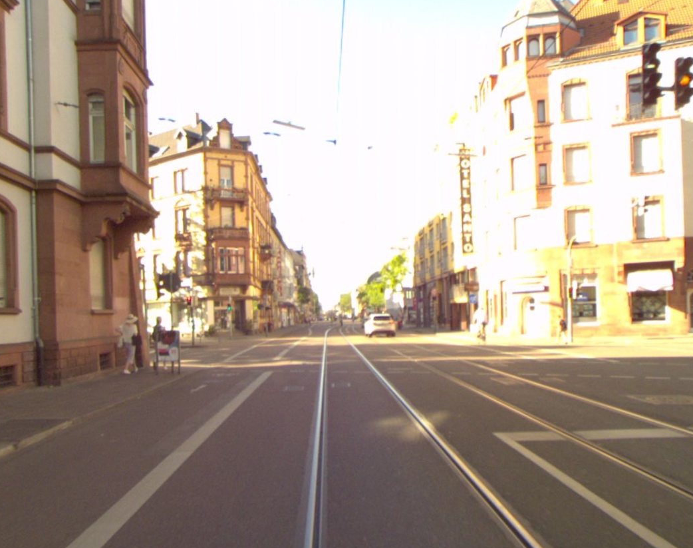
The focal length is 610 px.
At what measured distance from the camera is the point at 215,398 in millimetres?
12501

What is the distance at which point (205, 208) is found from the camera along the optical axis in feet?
173

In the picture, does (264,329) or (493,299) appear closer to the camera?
(493,299)

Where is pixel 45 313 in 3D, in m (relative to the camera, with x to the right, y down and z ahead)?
(-7.10, 0.96, 13.90)

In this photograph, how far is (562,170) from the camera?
116ft

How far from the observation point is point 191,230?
177 feet

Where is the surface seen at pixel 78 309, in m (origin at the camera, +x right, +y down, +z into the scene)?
(-6.89, 0.94, 15.19)

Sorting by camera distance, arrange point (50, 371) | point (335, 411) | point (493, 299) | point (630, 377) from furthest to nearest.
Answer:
point (493, 299) > point (630, 377) > point (50, 371) > point (335, 411)

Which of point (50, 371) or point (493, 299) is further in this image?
point (493, 299)

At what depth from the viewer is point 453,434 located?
8181mm

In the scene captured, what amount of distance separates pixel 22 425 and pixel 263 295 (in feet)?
180

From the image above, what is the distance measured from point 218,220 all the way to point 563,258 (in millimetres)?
29838

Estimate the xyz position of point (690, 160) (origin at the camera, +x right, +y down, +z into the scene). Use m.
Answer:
(17.88, -5.80, 33.02)

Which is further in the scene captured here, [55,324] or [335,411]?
[55,324]

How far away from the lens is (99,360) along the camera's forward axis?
53.2ft

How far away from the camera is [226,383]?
15.4 meters

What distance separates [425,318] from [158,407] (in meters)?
61.6

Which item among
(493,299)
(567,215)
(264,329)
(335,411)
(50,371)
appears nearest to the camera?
(335,411)

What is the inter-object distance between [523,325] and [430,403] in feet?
89.7

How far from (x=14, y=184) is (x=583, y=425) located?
12.2m

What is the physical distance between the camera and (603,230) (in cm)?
3432

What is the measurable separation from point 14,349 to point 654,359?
18517 mm

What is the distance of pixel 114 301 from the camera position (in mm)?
17758
